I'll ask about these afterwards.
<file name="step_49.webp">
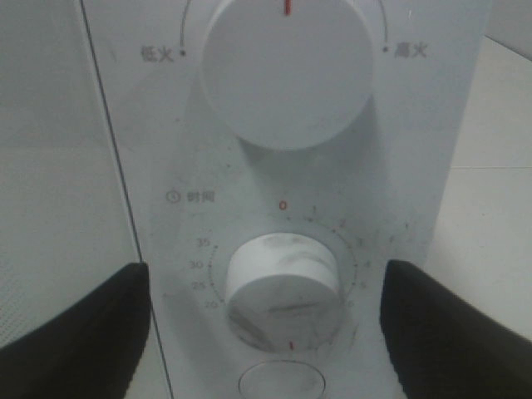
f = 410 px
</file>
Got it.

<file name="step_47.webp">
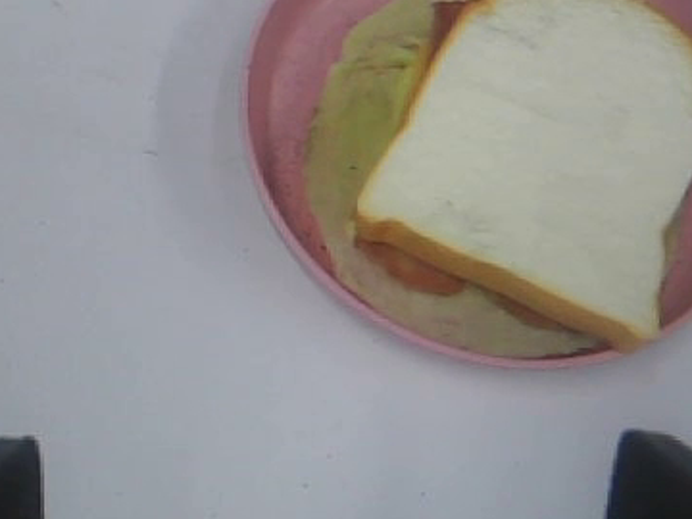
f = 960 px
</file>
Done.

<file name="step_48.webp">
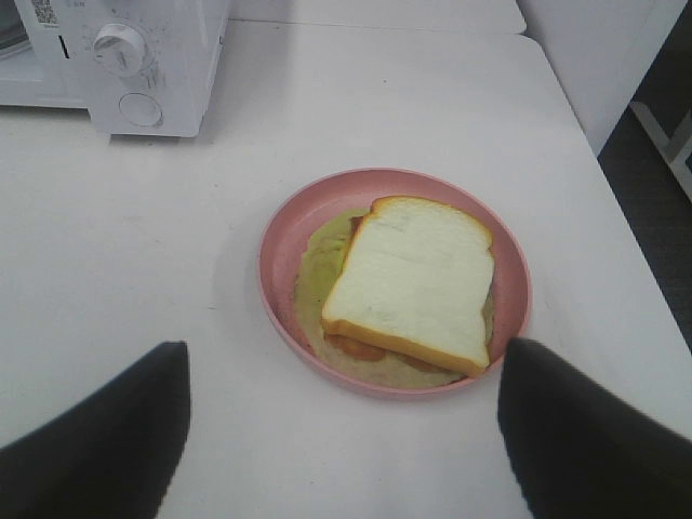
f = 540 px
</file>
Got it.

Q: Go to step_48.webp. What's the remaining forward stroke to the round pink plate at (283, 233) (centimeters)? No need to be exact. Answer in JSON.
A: {"value_cm": 31}
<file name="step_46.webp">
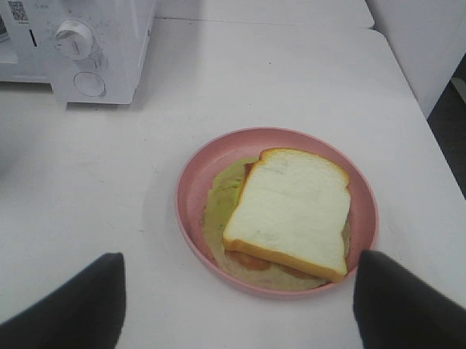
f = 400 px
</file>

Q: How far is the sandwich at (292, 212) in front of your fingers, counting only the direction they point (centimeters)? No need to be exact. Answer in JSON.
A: {"value_cm": 24}
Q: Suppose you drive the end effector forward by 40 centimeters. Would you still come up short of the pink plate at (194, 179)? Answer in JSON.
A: {"value": false}
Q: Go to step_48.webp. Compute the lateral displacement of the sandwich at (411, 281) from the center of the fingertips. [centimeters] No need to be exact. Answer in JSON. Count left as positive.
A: {"left_cm": -5}
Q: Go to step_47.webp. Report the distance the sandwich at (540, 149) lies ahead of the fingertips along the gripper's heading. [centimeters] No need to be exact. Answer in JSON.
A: {"value_cm": 23}
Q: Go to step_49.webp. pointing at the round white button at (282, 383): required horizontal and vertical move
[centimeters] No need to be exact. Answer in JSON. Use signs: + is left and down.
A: {"left_cm": -1, "down_cm": 6}
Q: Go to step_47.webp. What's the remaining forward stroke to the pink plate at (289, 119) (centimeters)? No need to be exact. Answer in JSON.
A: {"value_cm": 28}
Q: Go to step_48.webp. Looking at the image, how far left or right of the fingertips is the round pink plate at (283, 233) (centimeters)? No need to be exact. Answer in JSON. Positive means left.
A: {"left_cm": 4}
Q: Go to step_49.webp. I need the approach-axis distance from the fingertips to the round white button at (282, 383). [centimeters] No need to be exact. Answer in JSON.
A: {"value_cm": 3}
